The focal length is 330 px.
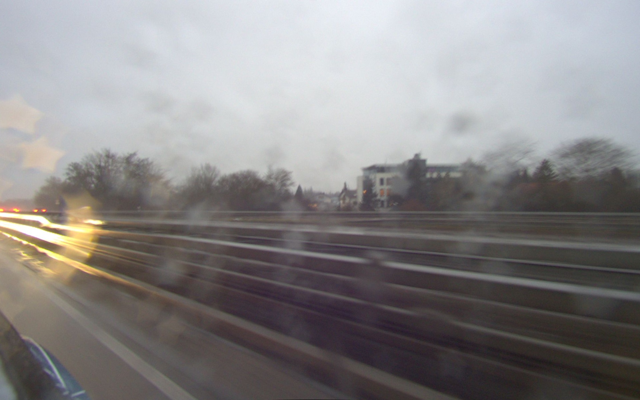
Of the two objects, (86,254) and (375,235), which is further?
(86,254)

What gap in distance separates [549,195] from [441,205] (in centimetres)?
5187

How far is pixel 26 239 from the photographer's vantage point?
48.6ft

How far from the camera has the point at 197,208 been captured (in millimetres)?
38607

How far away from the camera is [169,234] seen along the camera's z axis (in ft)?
28.7

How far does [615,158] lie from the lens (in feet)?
104

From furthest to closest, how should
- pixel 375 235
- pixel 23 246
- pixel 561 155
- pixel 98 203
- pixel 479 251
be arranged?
pixel 98 203, pixel 561 155, pixel 23 246, pixel 375 235, pixel 479 251

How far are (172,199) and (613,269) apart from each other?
49334 millimetres

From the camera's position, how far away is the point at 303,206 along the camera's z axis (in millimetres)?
53331

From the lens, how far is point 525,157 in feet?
111

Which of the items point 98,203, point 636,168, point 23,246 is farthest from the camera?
point 98,203

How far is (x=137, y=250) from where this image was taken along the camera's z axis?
9750 millimetres

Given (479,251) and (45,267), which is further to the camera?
(45,267)

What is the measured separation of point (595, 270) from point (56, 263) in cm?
1137

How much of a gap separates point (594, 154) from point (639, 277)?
40053mm

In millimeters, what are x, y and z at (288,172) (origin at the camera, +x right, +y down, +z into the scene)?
(-4739, -4557, 59760)

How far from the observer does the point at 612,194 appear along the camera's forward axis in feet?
83.3

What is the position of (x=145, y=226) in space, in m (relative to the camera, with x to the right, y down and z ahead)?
(-4.34, 0.69, 8.49)

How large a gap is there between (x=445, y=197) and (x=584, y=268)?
3152 inches

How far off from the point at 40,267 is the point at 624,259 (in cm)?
1102

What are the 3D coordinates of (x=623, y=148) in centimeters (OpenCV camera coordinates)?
(2920, -467, 3145)

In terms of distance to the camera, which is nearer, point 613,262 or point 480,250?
point 613,262

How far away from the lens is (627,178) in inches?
979
